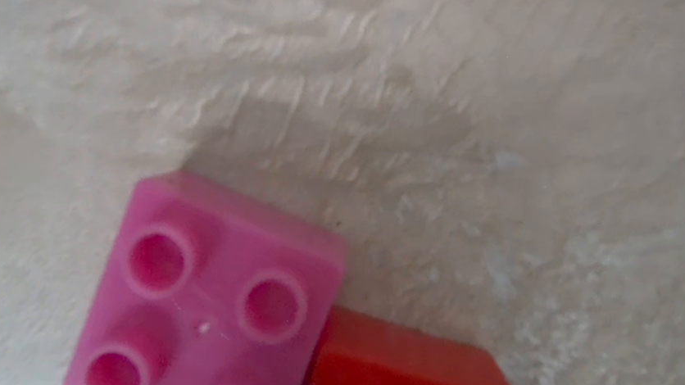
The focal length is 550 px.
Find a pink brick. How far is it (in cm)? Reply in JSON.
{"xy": [220, 283], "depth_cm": 8.0}
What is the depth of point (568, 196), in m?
0.100
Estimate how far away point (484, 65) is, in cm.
9.8
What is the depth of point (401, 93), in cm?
9.8
